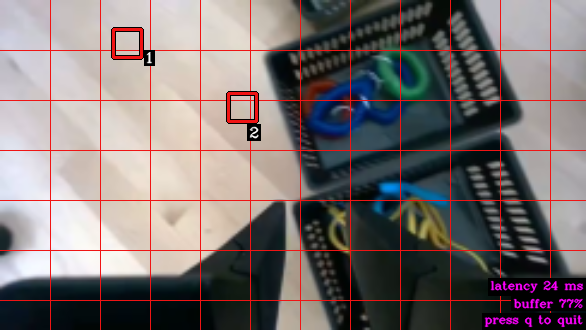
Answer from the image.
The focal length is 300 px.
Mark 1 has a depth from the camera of 12.0 in.
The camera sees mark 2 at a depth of 11.2 in.
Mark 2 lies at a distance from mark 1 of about 5.6 in.
